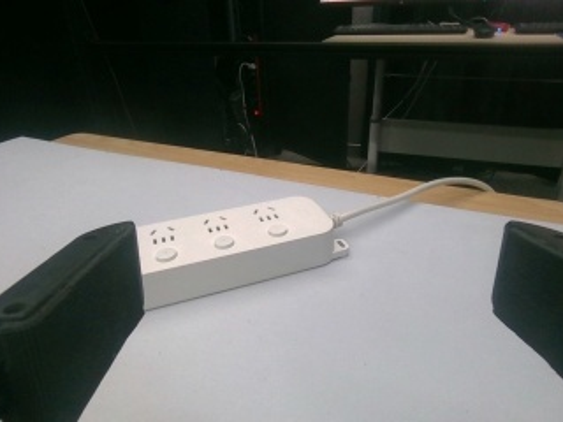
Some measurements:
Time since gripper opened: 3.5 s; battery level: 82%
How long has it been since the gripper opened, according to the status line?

3.5 s

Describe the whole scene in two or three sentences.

A white power strip with a cable lies on a pale tabletop with a wooden edge, seen between two dark gripper jaws. Behind it, the room is dark, with another desk holding some equipment and a few cables hanging below.

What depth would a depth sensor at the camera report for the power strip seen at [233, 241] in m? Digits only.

0.28

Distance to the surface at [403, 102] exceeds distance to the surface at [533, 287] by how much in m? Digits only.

1.92

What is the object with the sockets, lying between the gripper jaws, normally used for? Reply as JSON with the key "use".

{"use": "supplying mains power to several electrical devices from one outlet"}

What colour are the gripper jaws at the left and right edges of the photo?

Black or very dark grey

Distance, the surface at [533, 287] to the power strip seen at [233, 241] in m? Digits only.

0.22

